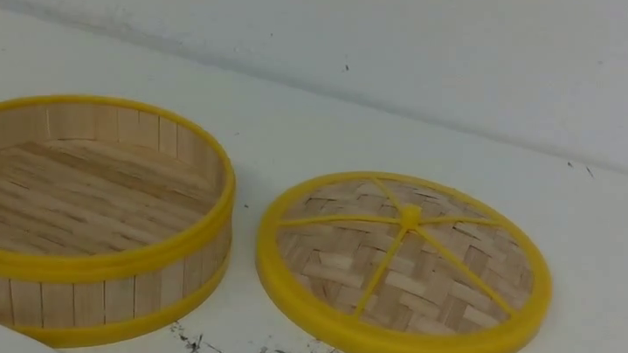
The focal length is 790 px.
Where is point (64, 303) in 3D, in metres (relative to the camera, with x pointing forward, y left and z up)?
(0.469, 0.150, -0.076)

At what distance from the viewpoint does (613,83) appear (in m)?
0.745

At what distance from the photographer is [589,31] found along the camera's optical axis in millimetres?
729

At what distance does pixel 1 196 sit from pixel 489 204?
401 millimetres

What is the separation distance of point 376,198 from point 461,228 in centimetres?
6.9

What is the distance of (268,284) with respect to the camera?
0.556 metres

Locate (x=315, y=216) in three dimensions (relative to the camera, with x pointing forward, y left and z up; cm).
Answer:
(60.2, -0.1, -3.0)

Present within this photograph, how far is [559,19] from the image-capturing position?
0.734 meters

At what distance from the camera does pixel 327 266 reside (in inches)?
21.83

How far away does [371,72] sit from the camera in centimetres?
82.1

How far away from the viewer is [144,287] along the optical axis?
1.595 feet

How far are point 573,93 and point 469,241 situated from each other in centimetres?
25.0

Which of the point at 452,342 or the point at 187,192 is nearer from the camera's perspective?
the point at 452,342

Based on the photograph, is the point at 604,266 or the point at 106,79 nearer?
the point at 604,266

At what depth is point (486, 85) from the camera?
2.578 ft

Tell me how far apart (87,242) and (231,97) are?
1.025 feet

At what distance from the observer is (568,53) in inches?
29.34

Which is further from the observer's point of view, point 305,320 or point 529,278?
point 529,278

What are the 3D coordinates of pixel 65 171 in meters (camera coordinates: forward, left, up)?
(0.611, 0.193, 0.004)

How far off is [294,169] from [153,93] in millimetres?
188

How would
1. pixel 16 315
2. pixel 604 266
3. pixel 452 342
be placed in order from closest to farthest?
pixel 16 315 → pixel 452 342 → pixel 604 266

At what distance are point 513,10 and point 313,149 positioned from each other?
223 mm

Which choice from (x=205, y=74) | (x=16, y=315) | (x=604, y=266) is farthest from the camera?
(x=205, y=74)
